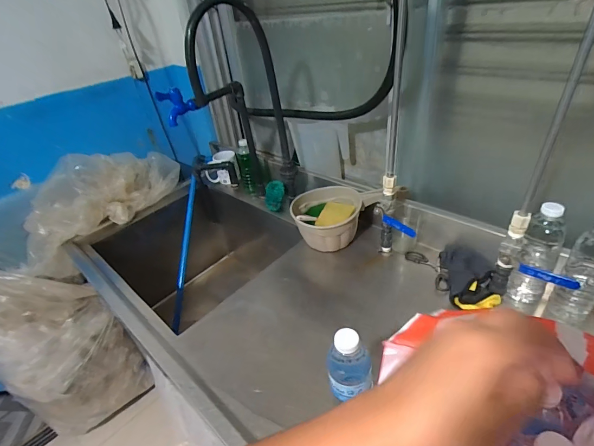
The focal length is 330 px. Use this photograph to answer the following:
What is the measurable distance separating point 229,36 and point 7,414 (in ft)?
5.817

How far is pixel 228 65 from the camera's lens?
1.183 meters

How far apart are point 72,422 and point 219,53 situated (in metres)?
1.424

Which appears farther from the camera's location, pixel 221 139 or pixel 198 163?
pixel 221 139

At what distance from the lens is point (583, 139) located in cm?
73.3

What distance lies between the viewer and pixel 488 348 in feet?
0.628

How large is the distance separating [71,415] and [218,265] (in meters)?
0.726

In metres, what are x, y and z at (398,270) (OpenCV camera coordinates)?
(0.247, 0.116, 0.818)

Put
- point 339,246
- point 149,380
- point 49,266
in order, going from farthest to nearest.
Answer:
1. point 149,380
2. point 49,266
3. point 339,246

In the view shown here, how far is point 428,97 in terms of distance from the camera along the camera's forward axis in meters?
0.752

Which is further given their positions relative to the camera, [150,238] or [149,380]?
[149,380]

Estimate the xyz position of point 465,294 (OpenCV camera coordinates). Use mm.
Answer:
(340, 145, 673)

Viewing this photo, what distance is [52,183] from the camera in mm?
1008

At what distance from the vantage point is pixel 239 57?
1133mm

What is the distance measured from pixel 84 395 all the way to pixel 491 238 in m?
1.382

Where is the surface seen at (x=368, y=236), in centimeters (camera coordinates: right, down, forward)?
(18.8, 3.5, 87.6)

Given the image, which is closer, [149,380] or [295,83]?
[295,83]

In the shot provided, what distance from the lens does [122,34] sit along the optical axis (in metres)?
1.006

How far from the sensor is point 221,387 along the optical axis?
582 mm

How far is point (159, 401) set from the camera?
1422 millimetres

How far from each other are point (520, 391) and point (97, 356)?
131.1cm

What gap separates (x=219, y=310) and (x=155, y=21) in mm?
1008

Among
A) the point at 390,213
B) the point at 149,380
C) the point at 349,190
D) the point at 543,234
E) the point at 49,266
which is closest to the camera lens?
the point at 543,234
